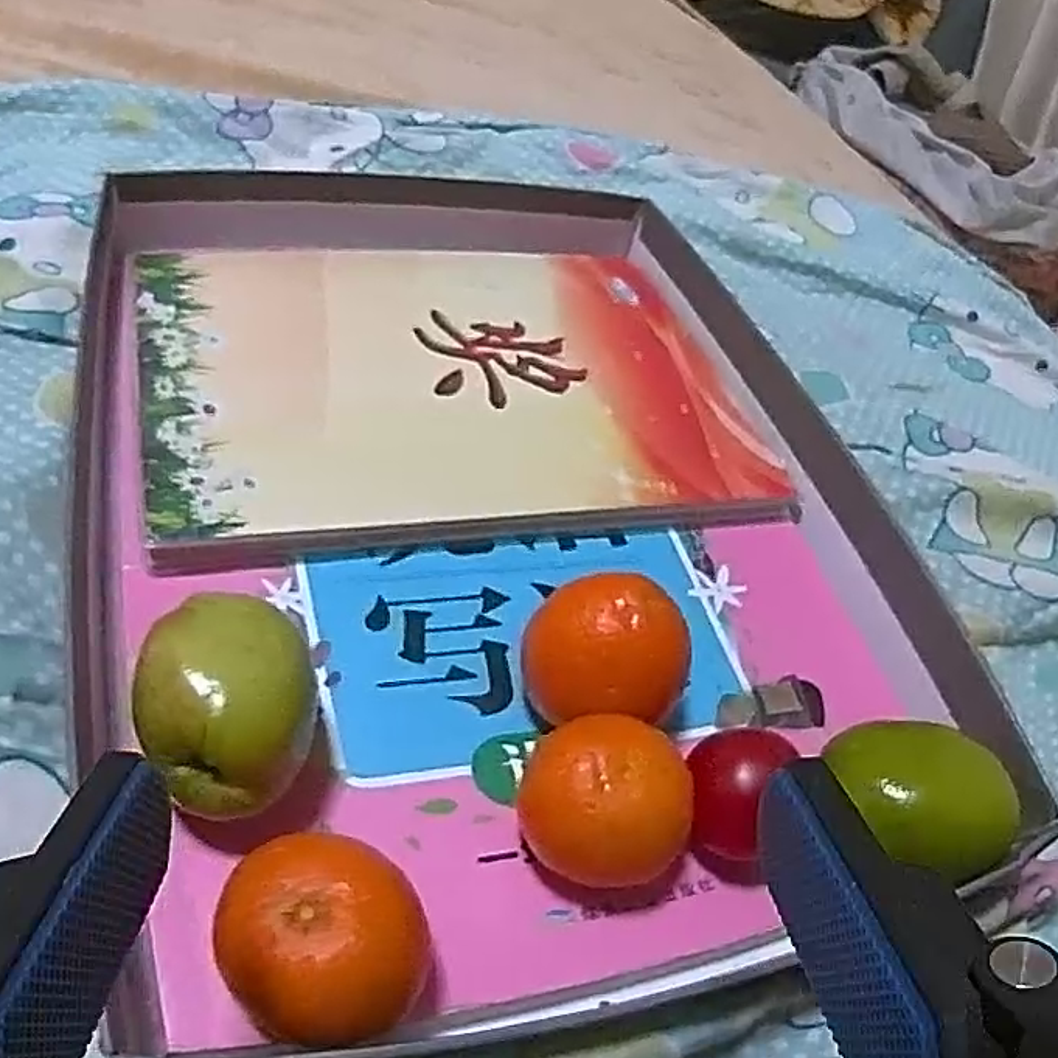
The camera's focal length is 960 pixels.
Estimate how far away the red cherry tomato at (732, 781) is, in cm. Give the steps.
Actual span ≈ 3.0 cm
Edge pixels: (703, 850), (755, 728)
Apparent span = sqrt((755 - 703)^2 + (850 - 728)^2) = 133 px
Depth = focal length * actual span / apparent span = 960 * 3.0 / 133 = 21.7 cm
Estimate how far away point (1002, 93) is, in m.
1.492
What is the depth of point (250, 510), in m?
0.248
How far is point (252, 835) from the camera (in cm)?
19.4
